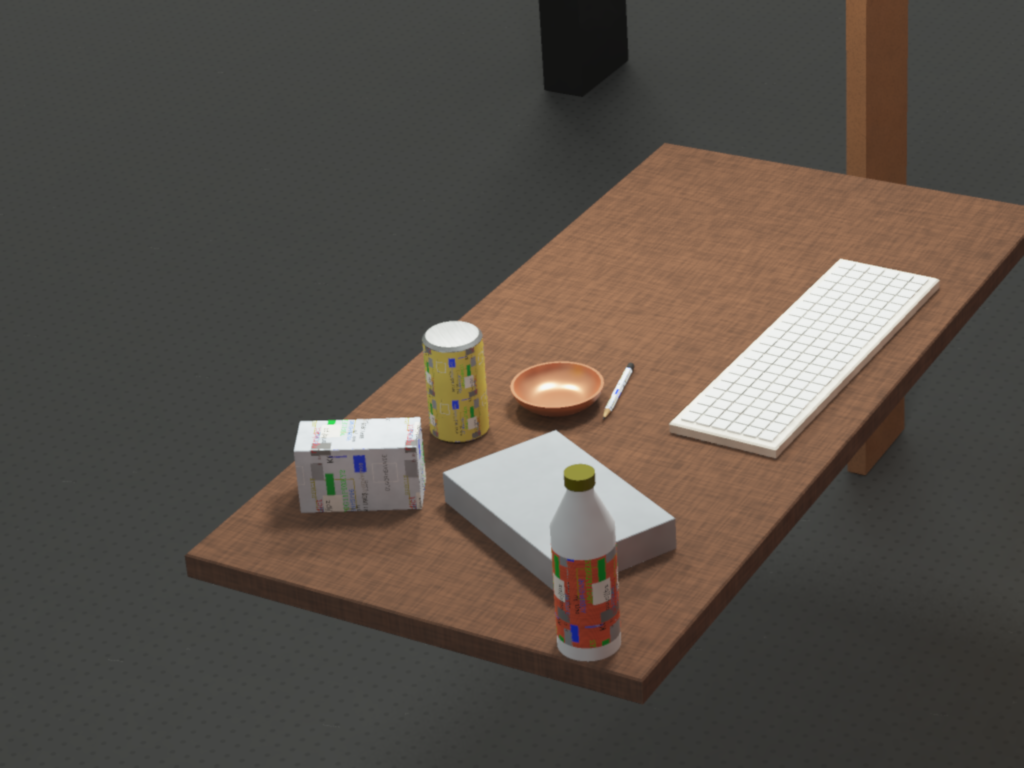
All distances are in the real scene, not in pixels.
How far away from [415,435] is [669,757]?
1060 millimetres

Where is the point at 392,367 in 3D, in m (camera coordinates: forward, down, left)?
(4.804, -0.029, 0.210)

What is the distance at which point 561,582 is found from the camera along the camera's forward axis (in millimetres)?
2609

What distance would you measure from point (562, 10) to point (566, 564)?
3248 millimetres

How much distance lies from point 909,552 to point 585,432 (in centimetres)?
130.1

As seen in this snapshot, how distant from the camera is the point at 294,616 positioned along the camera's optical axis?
13.597 ft

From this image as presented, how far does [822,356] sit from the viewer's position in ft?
10.176

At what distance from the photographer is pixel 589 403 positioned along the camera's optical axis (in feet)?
9.960

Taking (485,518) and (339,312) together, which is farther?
(339,312)

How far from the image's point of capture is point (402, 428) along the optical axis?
2900mm

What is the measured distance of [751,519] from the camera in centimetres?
284.5

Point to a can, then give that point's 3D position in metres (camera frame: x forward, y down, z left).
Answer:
(456, 382), at (2.974, -0.002, 0.060)

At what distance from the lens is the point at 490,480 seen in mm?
2873

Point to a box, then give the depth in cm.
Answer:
(360, 465), 287.8 cm

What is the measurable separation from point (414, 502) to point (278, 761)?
104.1 centimetres

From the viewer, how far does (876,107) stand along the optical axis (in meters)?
4.110

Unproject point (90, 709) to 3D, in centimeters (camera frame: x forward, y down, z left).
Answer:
(396.8, 47.1, 61.1)

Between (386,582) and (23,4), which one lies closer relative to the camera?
(386,582)
